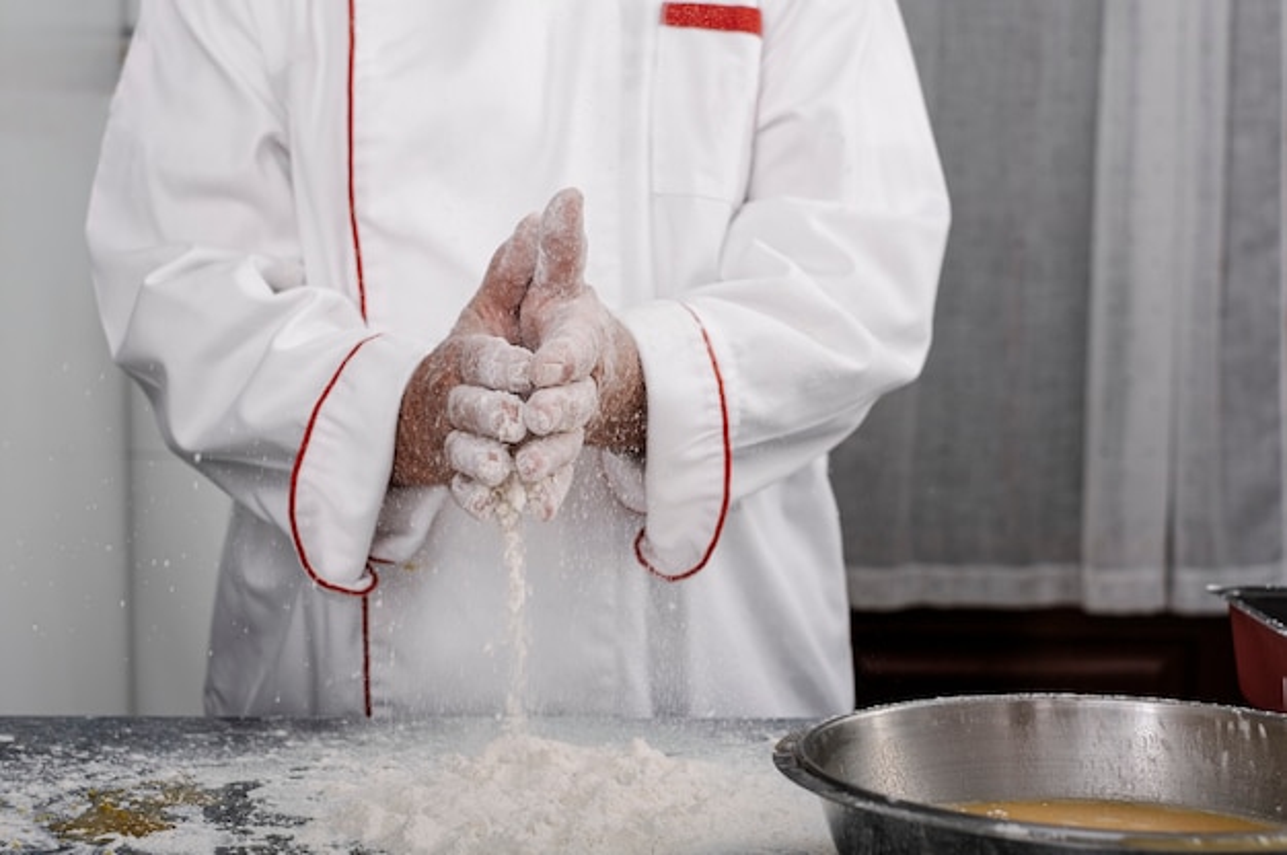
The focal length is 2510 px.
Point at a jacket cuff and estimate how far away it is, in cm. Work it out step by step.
Pixel: (683, 438)
Endpoints: (679, 303), (685, 578)
Apparent size = √((685 − 679)² + (578 − 303)²) = 275 px
Real size ≈ 16.0 cm
Distance from the camera = focal length × real size ÷ apparent size = 2510 × 16.0 ÷ 275 = 146.0 cm
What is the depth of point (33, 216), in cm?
187.8
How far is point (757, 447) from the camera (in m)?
1.512
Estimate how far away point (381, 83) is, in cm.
153.4
